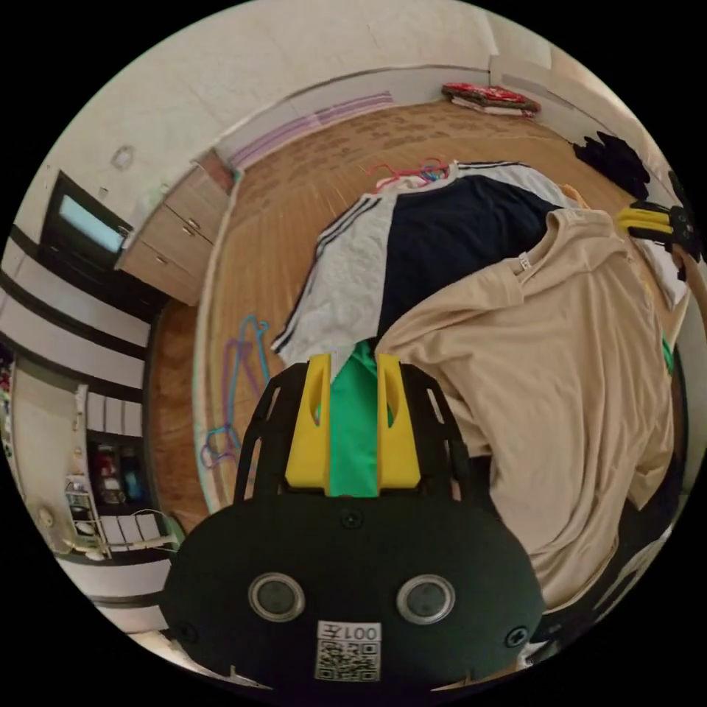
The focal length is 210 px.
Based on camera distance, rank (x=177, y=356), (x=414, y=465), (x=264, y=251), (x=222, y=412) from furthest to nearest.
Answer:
1. (x=177, y=356)
2. (x=264, y=251)
3. (x=222, y=412)
4. (x=414, y=465)

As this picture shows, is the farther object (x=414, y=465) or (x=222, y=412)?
(x=222, y=412)

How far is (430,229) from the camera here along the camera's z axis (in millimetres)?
339

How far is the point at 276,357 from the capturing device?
46.1 cm

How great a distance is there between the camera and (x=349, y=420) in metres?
0.31

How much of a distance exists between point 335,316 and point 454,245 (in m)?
0.25

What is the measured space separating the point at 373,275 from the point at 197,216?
161.4 cm

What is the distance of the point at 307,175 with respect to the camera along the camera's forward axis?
2.310ft

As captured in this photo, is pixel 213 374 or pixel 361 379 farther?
pixel 213 374

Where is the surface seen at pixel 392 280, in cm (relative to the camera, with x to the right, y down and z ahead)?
(5.7, -12.4, 31.6)

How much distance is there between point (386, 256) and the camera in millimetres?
341

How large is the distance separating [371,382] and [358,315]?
0.345ft

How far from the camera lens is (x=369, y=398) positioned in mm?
308

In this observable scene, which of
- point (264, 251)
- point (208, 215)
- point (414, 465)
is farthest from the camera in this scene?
point (208, 215)

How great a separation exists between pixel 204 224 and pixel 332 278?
1.56 metres

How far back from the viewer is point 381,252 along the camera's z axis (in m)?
0.35

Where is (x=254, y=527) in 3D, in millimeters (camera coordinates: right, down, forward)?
(-28, 46, 41)

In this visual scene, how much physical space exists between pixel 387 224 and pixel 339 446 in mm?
426

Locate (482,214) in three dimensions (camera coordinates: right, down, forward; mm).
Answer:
(257, -294, 318)

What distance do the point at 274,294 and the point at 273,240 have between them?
9.91 inches

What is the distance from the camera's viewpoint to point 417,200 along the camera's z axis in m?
0.37

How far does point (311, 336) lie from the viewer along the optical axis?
343 millimetres

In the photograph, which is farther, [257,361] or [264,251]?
[264,251]
